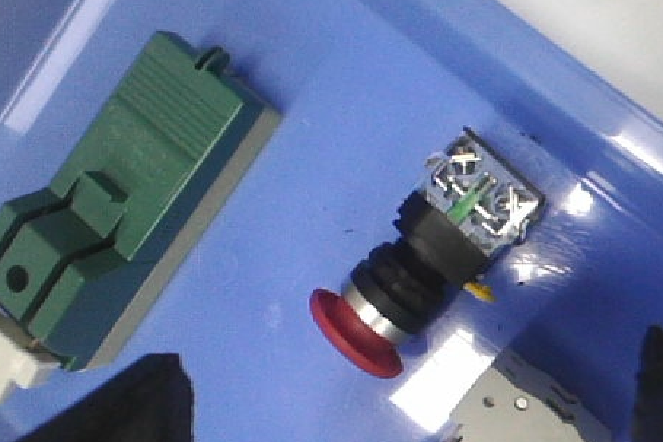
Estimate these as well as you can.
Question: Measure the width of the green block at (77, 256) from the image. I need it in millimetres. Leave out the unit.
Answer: 52

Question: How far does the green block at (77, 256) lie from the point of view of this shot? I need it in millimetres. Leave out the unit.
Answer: 235

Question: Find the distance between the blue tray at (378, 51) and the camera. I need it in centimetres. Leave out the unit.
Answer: 25

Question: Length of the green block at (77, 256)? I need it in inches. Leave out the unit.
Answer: 4

